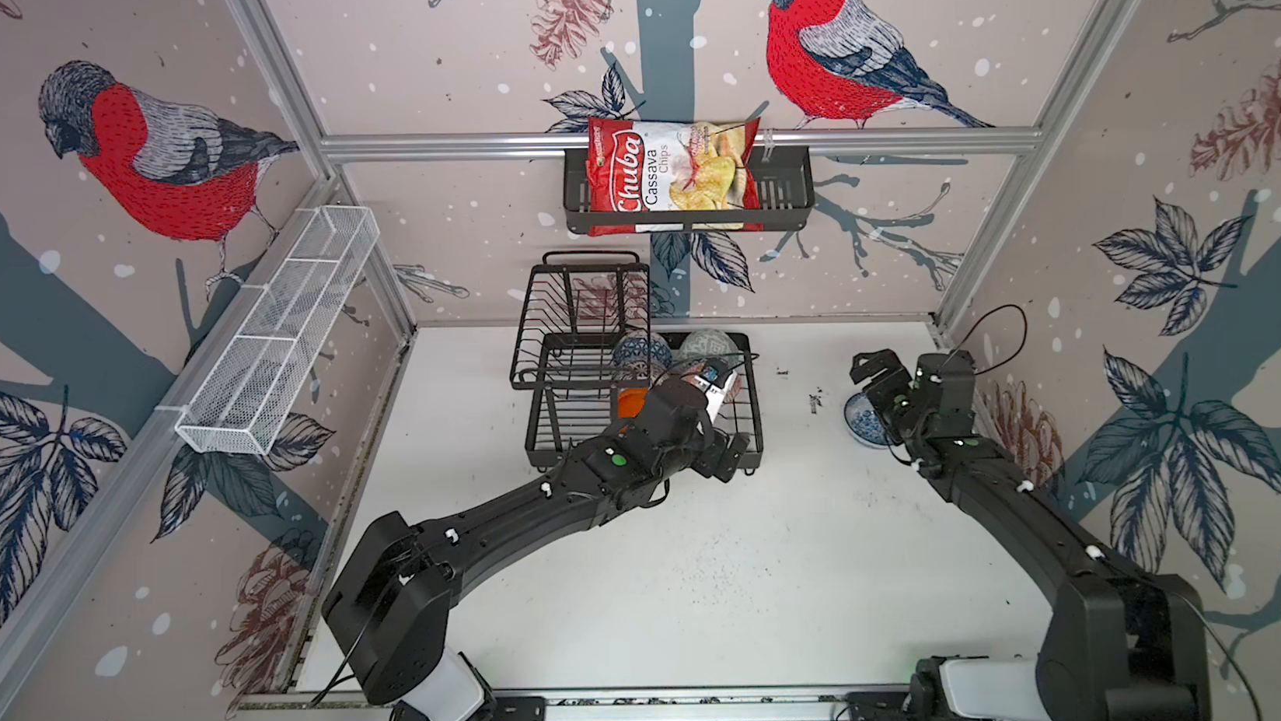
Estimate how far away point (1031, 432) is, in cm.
100.9
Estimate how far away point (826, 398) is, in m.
1.121
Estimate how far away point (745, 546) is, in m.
0.909
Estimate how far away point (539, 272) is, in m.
0.994
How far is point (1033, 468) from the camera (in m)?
1.009
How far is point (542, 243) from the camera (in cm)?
115.0
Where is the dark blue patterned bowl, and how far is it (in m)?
(643, 351), 1.140 m
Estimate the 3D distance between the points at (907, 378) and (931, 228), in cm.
48.9
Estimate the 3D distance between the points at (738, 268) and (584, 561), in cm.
67.7
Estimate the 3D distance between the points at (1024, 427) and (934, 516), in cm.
26.9
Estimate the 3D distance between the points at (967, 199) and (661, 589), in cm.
91.0
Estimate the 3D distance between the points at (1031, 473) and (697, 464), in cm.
68.7
